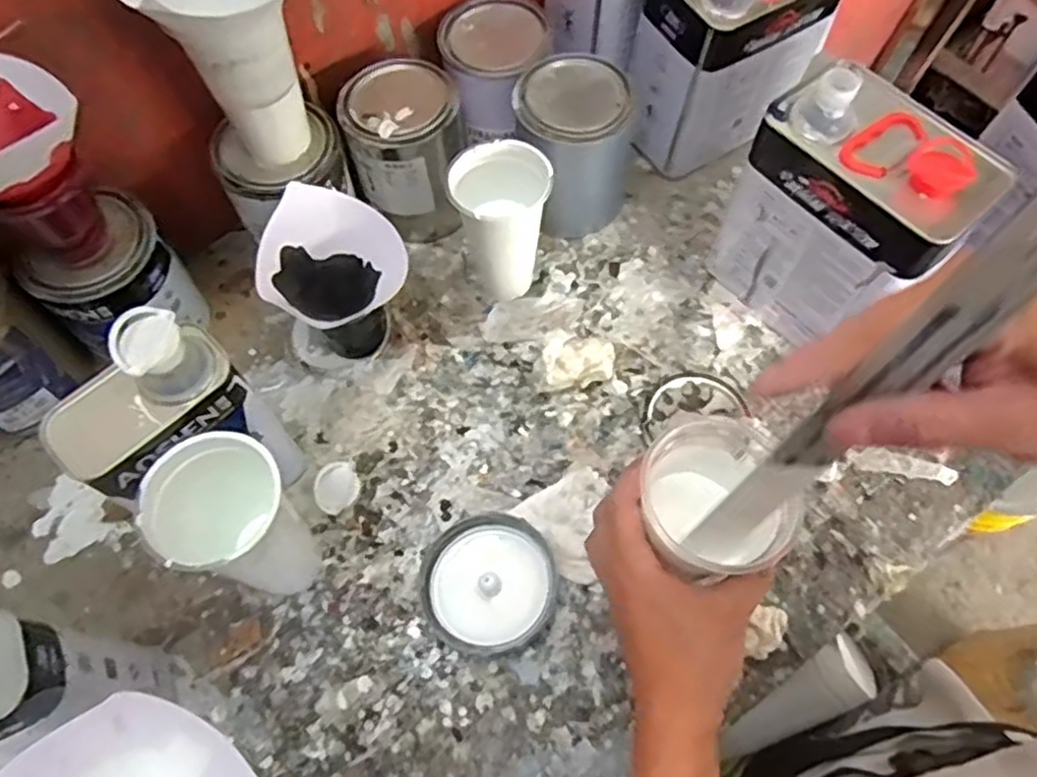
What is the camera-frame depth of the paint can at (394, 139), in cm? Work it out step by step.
Opposite edges: (381, 60), (442, 238)
Actual size across the line of sight ≈ 18.1 cm
Apparent size = √((442 - 381)² + (238 - 60)²) = 188 px
Focal length ≈ 730 px
Depth = focal length × actual size / apparent size = 730 × 18.1 / 188 = 70.3 cm
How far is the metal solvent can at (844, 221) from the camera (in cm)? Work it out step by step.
Opposite edges: (924, 106), (749, 309)
Actual size across the line of sight ≈ 23.0 cm
Apparent size = √((924 - 749)² + (309 - 106)²) = 268 px
Depth = focal length × actual size / apparent size = 730 × 23.0 / 268 = 62.6 cm
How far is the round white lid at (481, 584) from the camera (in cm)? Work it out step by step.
Opposite edges: (489, 513), (489, 656)
Actual size across the line of sight ≈ 11.2 cm
Apparent size = 656 - 513 = 143 px
Depth = focal length × actual size / apparent size = 730 × 11.2 / 143 = 57.2 cm
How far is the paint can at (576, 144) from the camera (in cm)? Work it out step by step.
Opposite edges: (559, 53), (589, 234)
Actual size across the line of sight ≈ 17.6 cm
Apparent size = √((589 - 559)² + (234 - 53)²) = 183 px
Depth = focal length × actual size / apparent size = 730 × 17.6 / 183 = 70.2 cm
